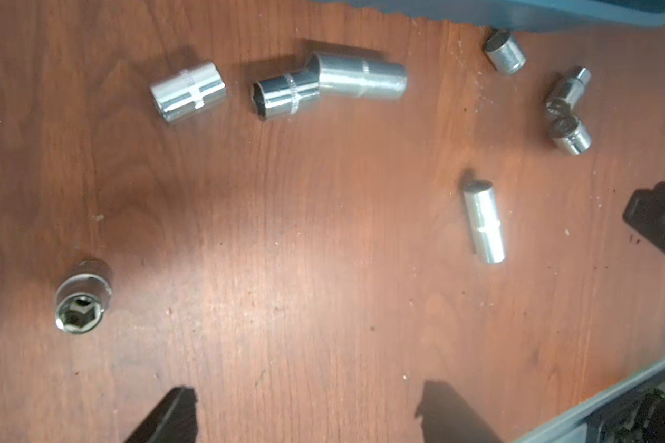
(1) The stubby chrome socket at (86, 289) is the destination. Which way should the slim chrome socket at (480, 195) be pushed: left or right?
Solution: left
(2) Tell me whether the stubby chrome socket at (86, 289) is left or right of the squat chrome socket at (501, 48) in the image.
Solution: left
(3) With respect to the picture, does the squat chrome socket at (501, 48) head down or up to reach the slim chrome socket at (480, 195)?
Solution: down
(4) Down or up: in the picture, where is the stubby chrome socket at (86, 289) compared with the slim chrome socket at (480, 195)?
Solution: down
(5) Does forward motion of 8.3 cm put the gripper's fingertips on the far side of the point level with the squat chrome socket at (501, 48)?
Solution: no
